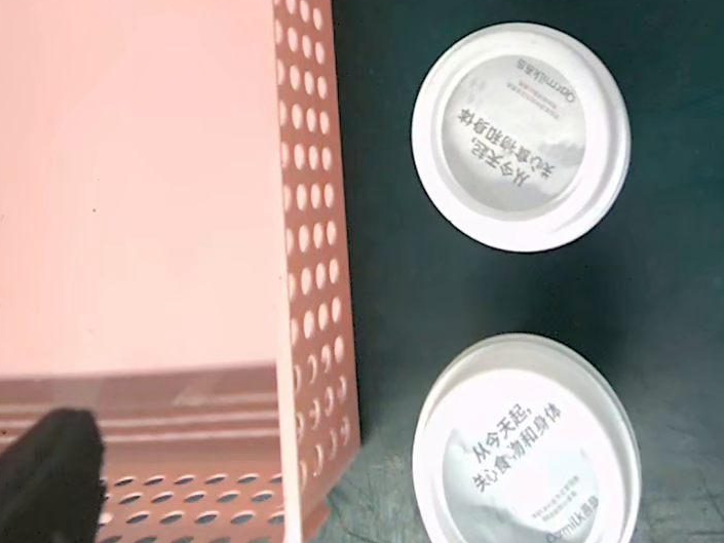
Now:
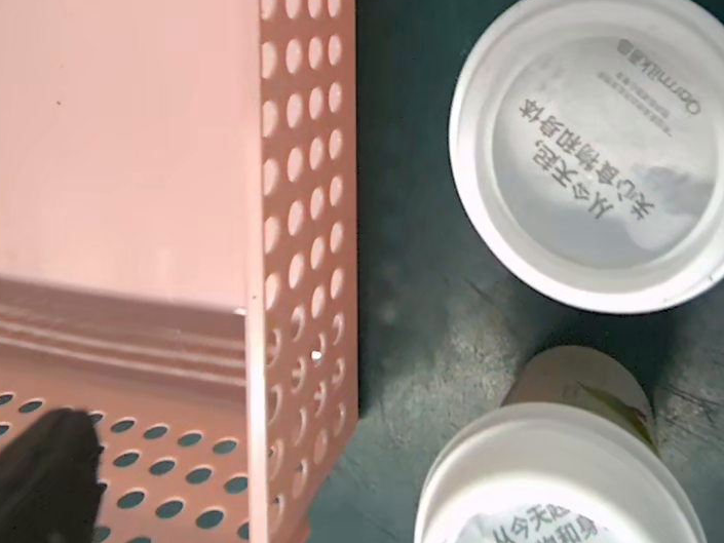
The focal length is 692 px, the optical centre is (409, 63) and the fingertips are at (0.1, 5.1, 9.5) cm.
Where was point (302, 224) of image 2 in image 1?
[309, 247]
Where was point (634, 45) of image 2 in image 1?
[527, 62]
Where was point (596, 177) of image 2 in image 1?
[516, 158]
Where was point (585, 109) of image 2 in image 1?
[502, 111]
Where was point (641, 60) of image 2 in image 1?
[532, 71]
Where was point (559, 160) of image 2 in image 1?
[489, 150]
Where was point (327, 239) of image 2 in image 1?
[327, 268]
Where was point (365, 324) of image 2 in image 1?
[361, 350]
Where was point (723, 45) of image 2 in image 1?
[584, 55]
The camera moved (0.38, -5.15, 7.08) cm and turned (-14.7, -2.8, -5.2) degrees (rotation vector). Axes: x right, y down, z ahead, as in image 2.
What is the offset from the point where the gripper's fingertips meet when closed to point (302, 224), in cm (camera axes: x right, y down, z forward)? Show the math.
Same point in image 1: (309, 247)
Lens distortion: small
With the camera's turn undone = (309, 247) rotated by (14.7, 2.8, 5.2) degrees = (338, 57)
Disparity in y = 57 - 224 = -167 px
Pixels from centre = 57 - 63 = -6 px
Depth = (focal length · move down - pixels from centre · move ahead) / disparity = (692 · (-5.15) - (-6) · 7.08) / (-167) = (-3563.8 - (-42.48)) / (-167) = -3521.32 / (-167) = 21.1 cm
Right of the camera ≈ -3.3 cm
Down from the camera ≈ 4.6 cm
Offset = (right, down, depth) - fingertips = (-3.3, 4.6, 21.1) - (0.1, 5.1, 9.5) = (-3.4, -0.5, 11.6) cm
Would the fingertips close on that exact spot? no
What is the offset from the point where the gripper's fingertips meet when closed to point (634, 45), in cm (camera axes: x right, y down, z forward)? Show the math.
Same point in image 1: (527, 62)
Lens distortion: small
With the camera's turn undone = (527, 62) rotated by (14.7, 2.8, 5.2) degrees = (575, -107)
Disparity in y = -107 - 45 = -152 px
Pixels from centre = -107 - 63 = -170 px
Depth = (focal length · move down - pixels from centre · move ahead) / disparity = (692 · (-5.15) - (-170) · 7.08) / (-152) = (-3563.8 - (-1203.6)) / (-152) = -2360.2 / (-152) = 15.5 cm
Right of the camera = (x - centre x) · depth / focal length = (634 - 409) · 15.5 / 692 = 5.0 cm
Down from the camera = (y - centre y) · depth / focal length = (45 - 63) · 15.5 / 692 = -0.4 cm
Offset = (right, down, depth) - fingertips = (5.0, -0.4, 15.5) - (0.1, 5.1, 9.5) = (4.9, -5.5, 6.0) cm
Would the fingertips close on that exact spot? no
